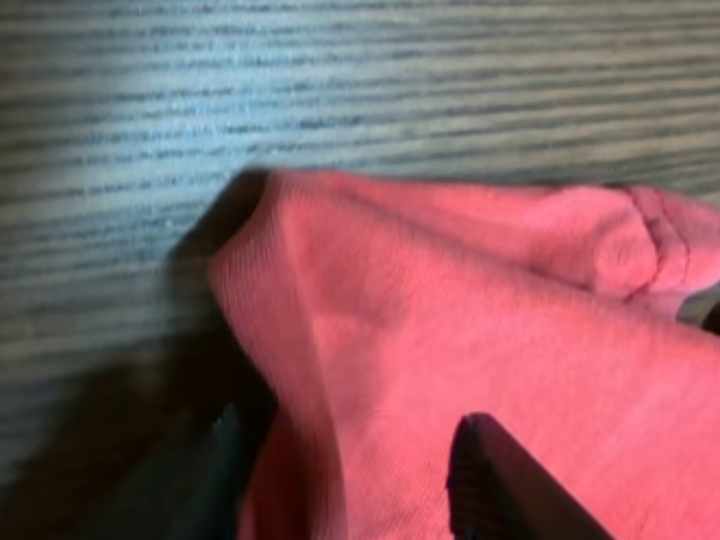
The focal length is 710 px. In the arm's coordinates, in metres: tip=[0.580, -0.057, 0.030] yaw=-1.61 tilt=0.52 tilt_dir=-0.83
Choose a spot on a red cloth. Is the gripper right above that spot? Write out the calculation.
Red cloth: at (431, 303)
Spot straight below the gripper: (307, 399)
Gap right in the image ~ 0.022 m
Gap up in the image ~ 0.012 m
Image right, in the arm's axes = (cos(yaw), sin(yaw)) = (cos(-1.61), sin(-1.61)) = (-0.039, -0.999)
Image up, in the arm's axes = (-sin(yaw), cos(yaw)) = (0.999, -0.039)
Move = gap right * image right + gap up * image up = 0.022 * (-0.039, -0.999) + 0.012 * (0.999, -0.039) = (0.011, -0.022) m
Goal = tip + move = (0.580, -0.057) + (0.011, -0.022) = (0.591, -0.079) m
Length of the move = sqrt(0.011**2 + (-0.022)**2) = 0.025 m
Lined up (within 0.02 m)? 0.025 >= 0.02, so no
